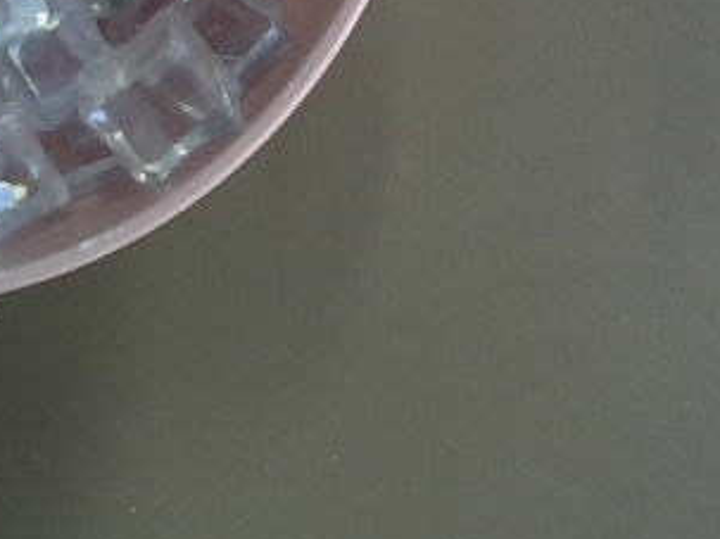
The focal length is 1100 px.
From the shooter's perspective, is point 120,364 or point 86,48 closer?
point 86,48

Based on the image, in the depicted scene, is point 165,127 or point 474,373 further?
point 474,373

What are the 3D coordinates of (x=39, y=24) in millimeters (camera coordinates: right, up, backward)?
(-58, 44, -197)

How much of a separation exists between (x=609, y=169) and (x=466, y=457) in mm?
83

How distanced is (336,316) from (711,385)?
0.327 feet

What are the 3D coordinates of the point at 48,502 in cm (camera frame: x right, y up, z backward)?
(-8.1, -6.1, -28.9)

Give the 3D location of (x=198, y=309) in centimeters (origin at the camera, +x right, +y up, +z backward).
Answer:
(-4.2, -1.0, -28.4)

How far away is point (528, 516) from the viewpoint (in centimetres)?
29.2

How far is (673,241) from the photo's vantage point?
0.284 metres

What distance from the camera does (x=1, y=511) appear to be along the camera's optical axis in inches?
11.39

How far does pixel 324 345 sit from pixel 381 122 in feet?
0.195

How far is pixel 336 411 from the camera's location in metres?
0.288

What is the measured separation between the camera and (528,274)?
28.5cm

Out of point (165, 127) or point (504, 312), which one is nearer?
point (165, 127)

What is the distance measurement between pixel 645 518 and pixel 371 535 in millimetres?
72

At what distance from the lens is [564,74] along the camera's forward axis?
278 mm

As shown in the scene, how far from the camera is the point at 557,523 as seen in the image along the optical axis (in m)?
0.293

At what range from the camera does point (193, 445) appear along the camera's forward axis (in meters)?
0.288

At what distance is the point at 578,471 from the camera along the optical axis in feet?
0.956

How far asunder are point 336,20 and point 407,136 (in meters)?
0.098

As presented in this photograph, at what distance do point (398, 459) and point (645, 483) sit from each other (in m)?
0.065
